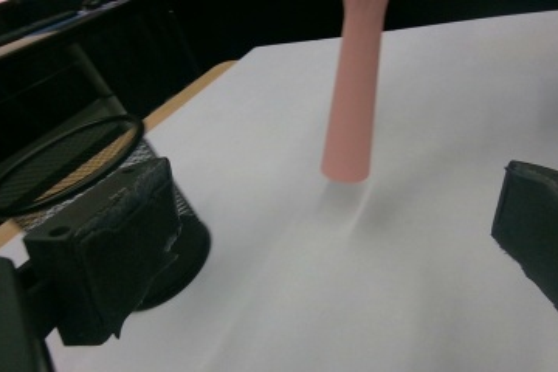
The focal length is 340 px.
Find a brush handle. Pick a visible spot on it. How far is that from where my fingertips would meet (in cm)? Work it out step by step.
Where the fingertips would meet: pixel (326, 171), depth: about 10.8 cm
Brush handle: pixel (352, 101), depth: about 19.2 cm
Forward = object depth - fingertip depth = 19.2 - 10.8 = 8.4 cm
Right of the fingertips: about 1.9 cm
Down from the fingertips: about -4.4 cm
Total distance = sqrt(forward^2 + right^2 + down^2) = sqrt(8.4^2 + 1.9^2 + (-4.4)^2) = 9.7 cm
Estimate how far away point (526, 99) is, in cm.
28.9
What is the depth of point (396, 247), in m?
0.208
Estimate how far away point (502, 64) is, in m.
0.345
